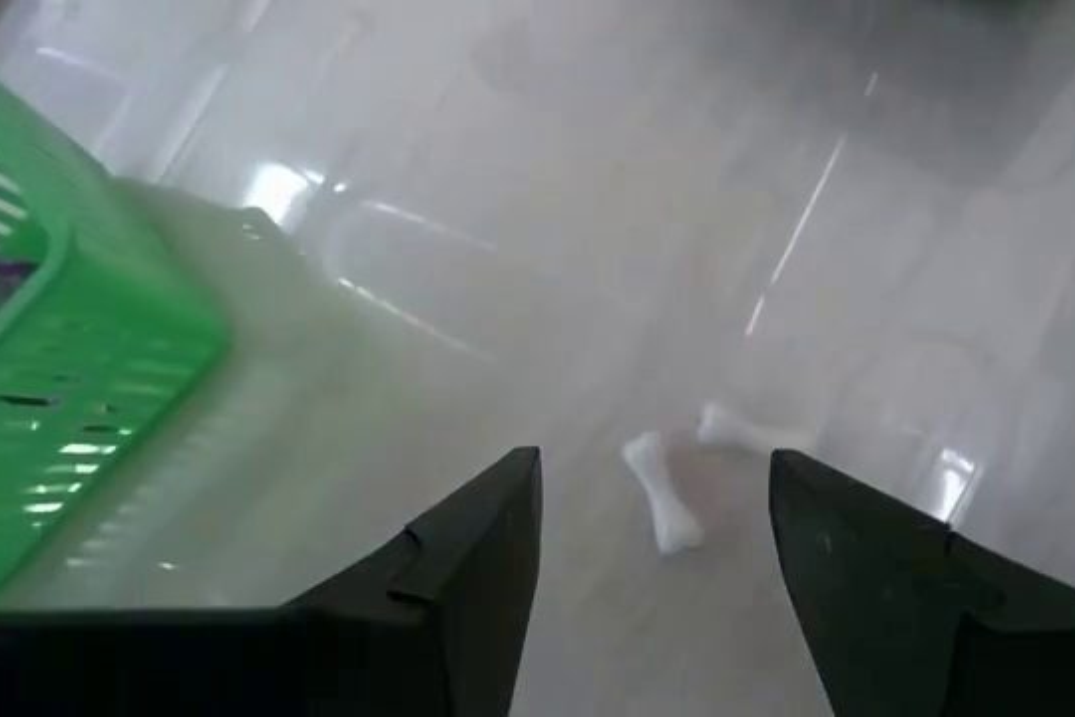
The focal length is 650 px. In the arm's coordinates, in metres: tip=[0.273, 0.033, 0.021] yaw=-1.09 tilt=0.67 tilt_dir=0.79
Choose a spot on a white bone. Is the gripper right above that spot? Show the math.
White bone: at (679, 530)
Spot straight below the gripper: (679, 491)
Offset right in the picture: about 0.000 m
Offset up in the picture: about -0.008 m
Picture right, in the arm's axes = (cos(yaw), sin(yaw)) = (cos(-1.09), sin(-1.09)) = (0.462, -0.887)
Picture up, in the arm's axes = (-sin(yaw), cos(yaw)) = (0.887, 0.462)
Move = offset right * picture right + offset up * picture up = 0.000 * (0.462, -0.887) + (-0.008) * (0.887, 0.462) = (-0.007, -0.004) m
Target = tip + move = (0.273, 0.033) + (-0.007, -0.004) = (0.266, 0.029) m
Distance to move = sqrt((-0.007)^2 + (-0.004)^2) = 0.008 m
Lined up (within 0.02 m)? 0.008 < 0.02, so yes
